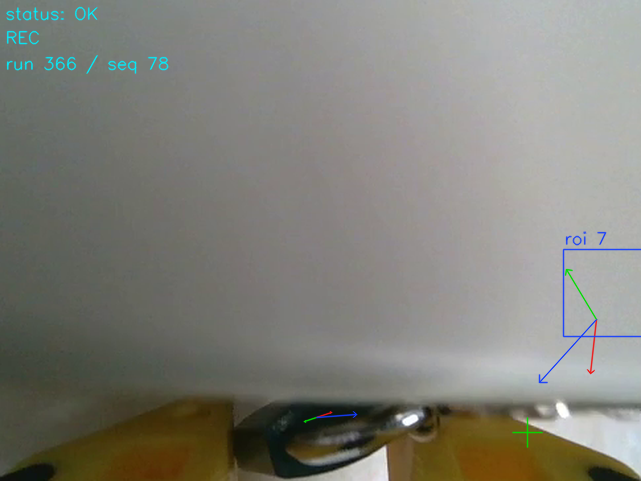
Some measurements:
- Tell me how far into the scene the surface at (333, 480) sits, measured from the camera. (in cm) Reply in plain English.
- About 11.2 cm from the camera.
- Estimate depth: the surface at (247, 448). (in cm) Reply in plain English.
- 7.9 cm or so.
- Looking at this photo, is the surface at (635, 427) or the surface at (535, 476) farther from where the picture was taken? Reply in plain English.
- That would be the surface at (635, 427).
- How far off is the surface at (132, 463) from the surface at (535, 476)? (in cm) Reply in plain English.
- Estimated: 5.3 cm.
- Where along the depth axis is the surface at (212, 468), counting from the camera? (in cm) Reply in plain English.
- Somewhere near 6.5 cm.
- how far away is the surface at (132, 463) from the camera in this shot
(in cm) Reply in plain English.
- Roughly 7.1 cm.
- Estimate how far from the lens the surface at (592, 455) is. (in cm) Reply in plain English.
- I'd estimate 6.9 cm.
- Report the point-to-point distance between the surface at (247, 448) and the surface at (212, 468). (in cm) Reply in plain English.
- About 1.4 cm, straight-line.
